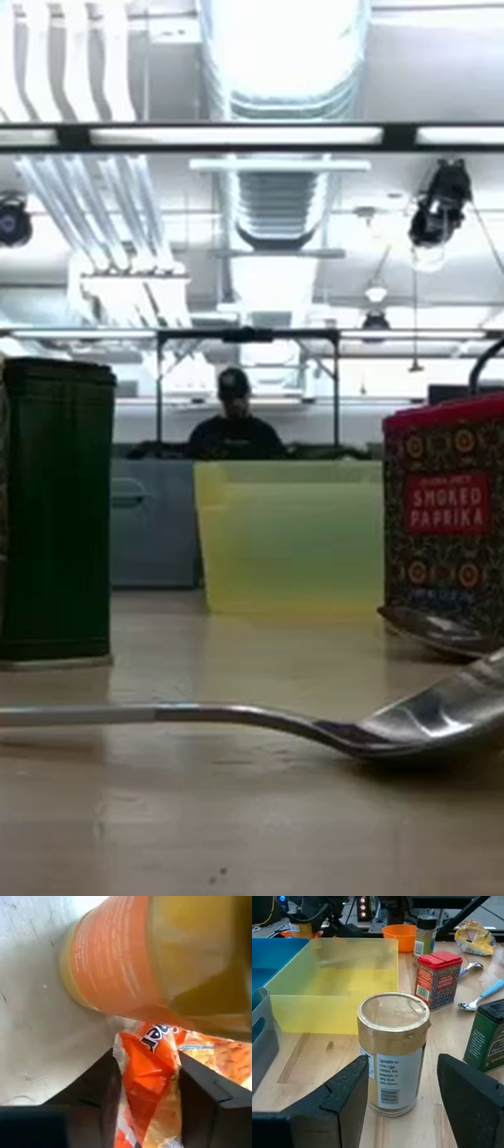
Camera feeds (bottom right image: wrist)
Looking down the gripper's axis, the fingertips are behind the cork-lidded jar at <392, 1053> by 6.0 centimeters.
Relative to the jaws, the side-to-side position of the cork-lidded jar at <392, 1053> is 0.3 centimeters to the left.
